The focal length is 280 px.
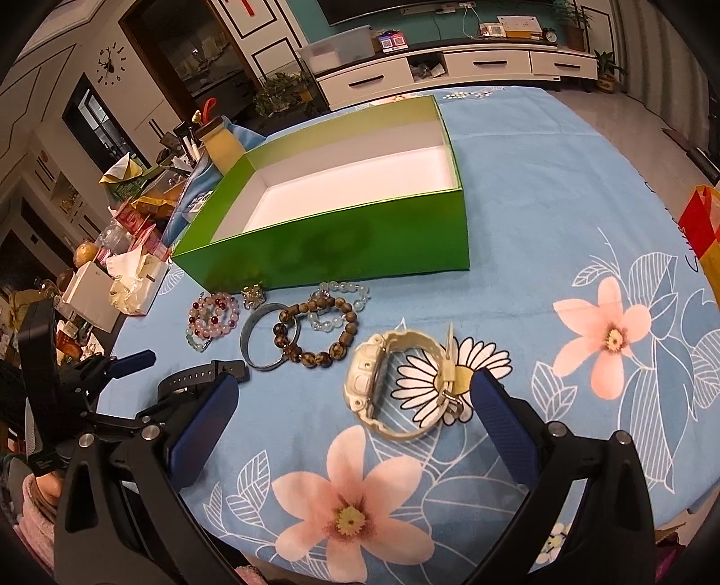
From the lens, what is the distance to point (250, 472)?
16.4 centimetres

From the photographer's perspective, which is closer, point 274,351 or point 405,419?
point 405,419

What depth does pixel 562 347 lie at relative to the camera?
5.48 inches

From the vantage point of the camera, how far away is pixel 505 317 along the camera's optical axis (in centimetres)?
16.7

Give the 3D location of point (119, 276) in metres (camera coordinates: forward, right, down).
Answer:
(0.337, -0.397, -0.027)

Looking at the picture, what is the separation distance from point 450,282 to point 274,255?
0.455 ft

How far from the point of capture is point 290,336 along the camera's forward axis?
223 millimetres

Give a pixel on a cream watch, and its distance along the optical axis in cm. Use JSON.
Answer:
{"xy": [387, 383], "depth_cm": 17.4}

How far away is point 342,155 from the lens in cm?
33.8

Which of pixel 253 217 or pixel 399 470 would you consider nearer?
pixel 399 470

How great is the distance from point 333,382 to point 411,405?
0.057 m

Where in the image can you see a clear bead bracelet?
(358, 305)

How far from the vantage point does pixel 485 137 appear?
0.290 m

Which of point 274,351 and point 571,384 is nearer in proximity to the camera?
point 571,384

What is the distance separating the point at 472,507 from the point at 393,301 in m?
0.154

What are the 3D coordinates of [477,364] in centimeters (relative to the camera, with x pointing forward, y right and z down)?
(15.8, 7.6, 4.5)

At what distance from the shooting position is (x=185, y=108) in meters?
1.824

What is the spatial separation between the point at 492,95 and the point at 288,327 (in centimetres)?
52.1

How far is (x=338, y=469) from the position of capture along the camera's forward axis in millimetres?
150
